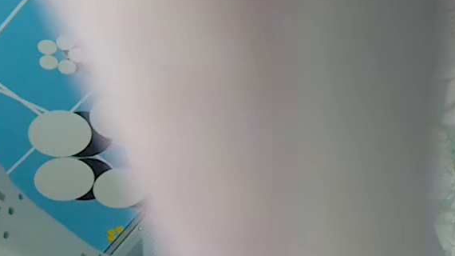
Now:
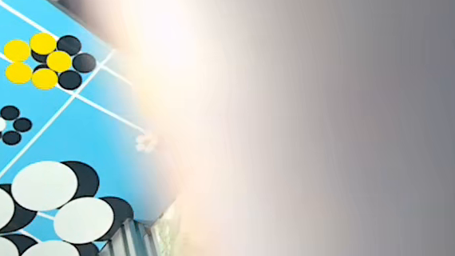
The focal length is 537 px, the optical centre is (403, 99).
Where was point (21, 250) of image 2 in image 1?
[96, 173]
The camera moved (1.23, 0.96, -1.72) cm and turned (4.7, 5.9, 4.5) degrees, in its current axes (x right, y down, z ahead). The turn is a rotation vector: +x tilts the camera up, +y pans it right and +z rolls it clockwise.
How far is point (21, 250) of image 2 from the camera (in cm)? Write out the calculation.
In image 1: (96, 173)
Lens distortion: small, but non-square pixels can throw off triangulation
Estimated depth ≈ 81.9 cm
